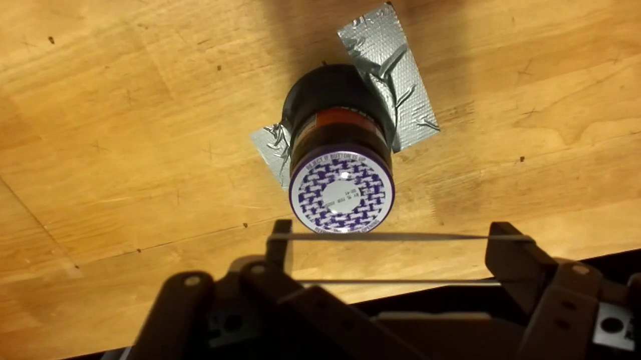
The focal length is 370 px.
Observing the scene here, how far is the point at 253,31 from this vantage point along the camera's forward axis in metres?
0.308

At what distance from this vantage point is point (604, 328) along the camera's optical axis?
0.374 feet

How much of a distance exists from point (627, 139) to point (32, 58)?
1.795ft

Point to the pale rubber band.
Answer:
[385,236]

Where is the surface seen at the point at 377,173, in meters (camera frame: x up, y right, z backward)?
(0.005, 0.032, -0.218)

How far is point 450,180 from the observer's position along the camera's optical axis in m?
0.373

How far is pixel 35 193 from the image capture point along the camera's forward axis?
0.393 m

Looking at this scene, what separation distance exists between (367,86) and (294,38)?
0.244 feet

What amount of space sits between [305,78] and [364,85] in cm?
5.2

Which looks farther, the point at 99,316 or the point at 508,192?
the point at 99,316

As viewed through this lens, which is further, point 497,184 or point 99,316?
point 99,316

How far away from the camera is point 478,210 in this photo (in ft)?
1.278

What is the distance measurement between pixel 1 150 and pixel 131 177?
12.7 cm

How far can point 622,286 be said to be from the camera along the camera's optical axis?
0.115 metres

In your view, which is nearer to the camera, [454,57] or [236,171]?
[454,57]

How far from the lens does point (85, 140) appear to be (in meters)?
0.361

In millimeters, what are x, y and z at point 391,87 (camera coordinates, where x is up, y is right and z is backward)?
(84, 61, -326)

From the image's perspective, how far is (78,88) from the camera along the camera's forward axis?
1.102 feet
